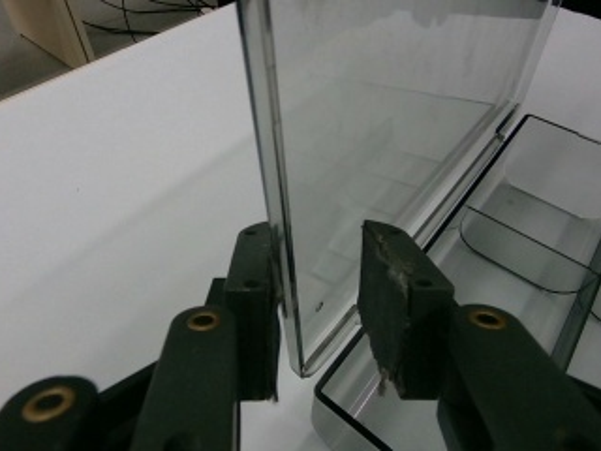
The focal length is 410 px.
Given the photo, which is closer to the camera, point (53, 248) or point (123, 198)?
point (53, 248)

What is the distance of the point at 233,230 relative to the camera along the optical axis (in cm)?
21.5

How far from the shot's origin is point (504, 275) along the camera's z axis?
20.2cm

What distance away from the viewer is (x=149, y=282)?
0.628ft

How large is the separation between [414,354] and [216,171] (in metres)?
0.194

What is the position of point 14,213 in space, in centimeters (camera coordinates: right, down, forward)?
(-15.5, -0.7, 21.5)

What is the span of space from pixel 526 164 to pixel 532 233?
39 millimetres

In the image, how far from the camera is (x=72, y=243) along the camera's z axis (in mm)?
204

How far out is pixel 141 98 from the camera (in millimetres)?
291

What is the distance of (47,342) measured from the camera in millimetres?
169

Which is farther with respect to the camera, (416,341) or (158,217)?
(158,217)

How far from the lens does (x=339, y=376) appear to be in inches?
4.43

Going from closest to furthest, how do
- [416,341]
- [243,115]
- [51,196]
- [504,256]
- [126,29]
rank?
[416,341], [504,256], [51,196], [243,115], [126,29]

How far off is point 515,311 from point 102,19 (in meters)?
1.560

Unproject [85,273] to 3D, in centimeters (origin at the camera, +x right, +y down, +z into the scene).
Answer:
(-10.4, 2.3, 19.3)

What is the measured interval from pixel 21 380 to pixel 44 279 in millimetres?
49

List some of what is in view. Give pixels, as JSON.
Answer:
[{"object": "lid", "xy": [387, 113]}]

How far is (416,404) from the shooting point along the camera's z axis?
16.0cm
